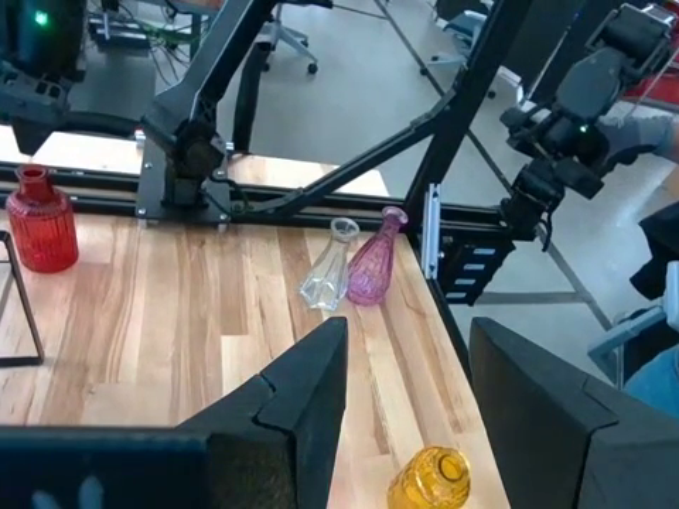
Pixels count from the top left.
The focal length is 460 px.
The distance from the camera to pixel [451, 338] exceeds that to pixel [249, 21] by 9 cm.
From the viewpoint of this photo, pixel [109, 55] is 208 cm away.
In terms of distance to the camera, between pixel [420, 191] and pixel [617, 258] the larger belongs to pixel [617, 258].
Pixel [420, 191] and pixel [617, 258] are 248 cm apart.
